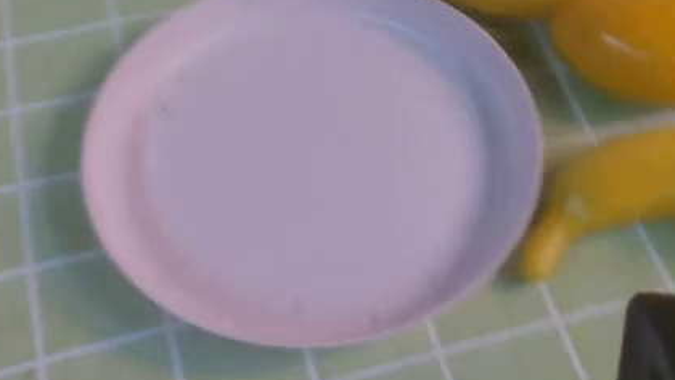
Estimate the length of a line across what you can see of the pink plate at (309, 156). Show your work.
True span ≈ 18.9 cm
Edges: (81, 161), (542, 161)
Apparent span = 542 - 81 = 461 px
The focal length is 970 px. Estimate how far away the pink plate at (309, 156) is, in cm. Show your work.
Depth = focal length · true span / apparent span = 970 · 18.9 / 461 = 39.8 cm
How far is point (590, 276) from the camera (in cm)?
38.8
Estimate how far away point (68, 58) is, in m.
0.449
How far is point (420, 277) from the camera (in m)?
0.385
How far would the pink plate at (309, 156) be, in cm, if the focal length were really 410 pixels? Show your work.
Depth = focal length · true span / apparent span = 410 · 18.9 / 461 = 16.8 cm
